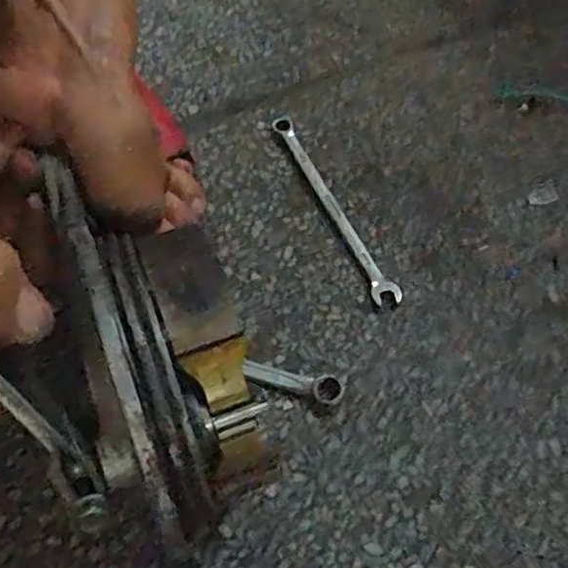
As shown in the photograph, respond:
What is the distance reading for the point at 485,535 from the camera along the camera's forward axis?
0.310 metres

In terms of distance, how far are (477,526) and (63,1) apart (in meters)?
0.287

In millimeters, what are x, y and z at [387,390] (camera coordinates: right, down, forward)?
(52, 53, 338)

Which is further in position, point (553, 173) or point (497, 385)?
point (553, 173)

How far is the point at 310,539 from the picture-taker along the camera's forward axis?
305mm

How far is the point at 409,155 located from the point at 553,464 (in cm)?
19.2

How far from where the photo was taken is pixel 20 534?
304 mm

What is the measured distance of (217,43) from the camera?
1.457ft

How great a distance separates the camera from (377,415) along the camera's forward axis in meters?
0.332

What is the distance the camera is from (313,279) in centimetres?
36.5

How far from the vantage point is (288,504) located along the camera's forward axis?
1.017 feet

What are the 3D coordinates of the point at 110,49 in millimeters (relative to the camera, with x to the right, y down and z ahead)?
(-68, -92, 253)

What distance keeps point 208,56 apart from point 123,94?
19.6 cm

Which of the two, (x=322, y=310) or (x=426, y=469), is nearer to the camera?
(x=426, y=469)

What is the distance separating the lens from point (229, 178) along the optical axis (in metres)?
0.391

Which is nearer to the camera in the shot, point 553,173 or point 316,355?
point 316,355

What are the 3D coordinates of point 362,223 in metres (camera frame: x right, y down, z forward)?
(0.046, -0.036, 0.385)

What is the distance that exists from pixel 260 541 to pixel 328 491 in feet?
0.123

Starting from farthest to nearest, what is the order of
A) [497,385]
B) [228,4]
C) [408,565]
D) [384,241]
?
[228,4]
[384,241]
[497,385]
[408,565]

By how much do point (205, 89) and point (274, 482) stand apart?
250 mm

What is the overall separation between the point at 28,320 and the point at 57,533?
0.160 meters

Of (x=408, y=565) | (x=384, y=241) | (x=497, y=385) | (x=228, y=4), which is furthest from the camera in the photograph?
(x=228, y=4)

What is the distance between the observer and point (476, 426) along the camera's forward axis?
1.084ft
